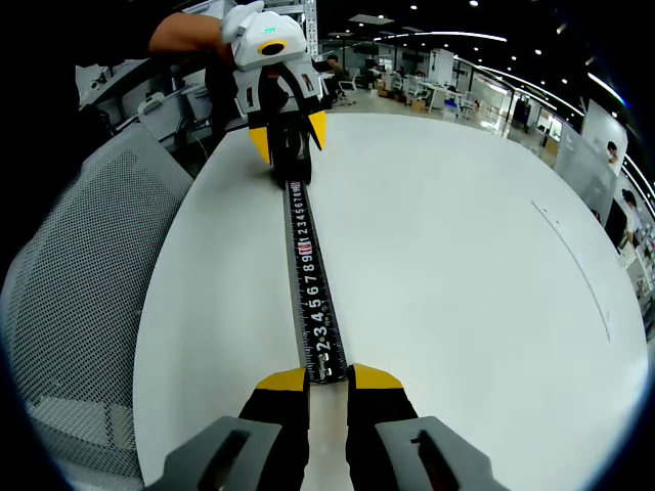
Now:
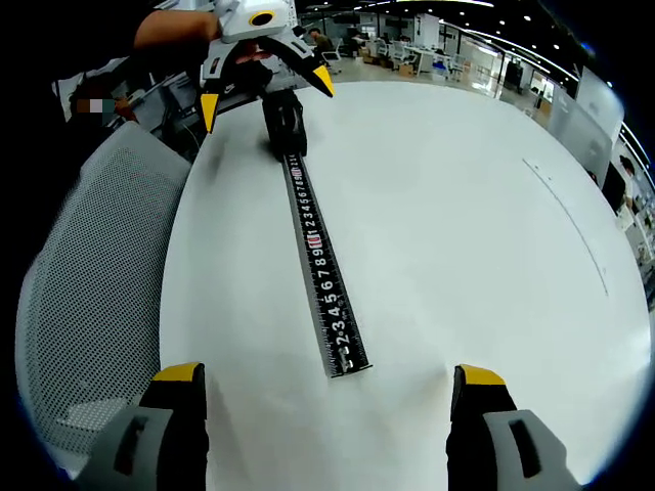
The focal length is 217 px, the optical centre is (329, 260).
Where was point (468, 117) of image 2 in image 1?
[476, 154]
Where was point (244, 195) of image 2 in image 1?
[240, 217]
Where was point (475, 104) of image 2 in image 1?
[483, 142]
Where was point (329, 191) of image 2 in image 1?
[328, 222]
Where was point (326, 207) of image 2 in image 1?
[324, 238]
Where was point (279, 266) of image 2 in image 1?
[266, 297]
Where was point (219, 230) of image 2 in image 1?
[210, 250]
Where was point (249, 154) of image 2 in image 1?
[252, 175]
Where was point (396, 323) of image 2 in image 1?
hidden
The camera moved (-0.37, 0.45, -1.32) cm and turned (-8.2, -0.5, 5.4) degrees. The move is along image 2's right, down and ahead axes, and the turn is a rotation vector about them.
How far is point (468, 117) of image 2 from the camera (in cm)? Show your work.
Same point in image 1: (476, 154)
Lens distortion: too large to triangulate
Estimated depth ≈ 31.8 cm
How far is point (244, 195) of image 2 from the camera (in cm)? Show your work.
Same point in image 1: (240, 217)
Lens distortion: too large to triangulate
Estimated depth ≈ 22.3 cm
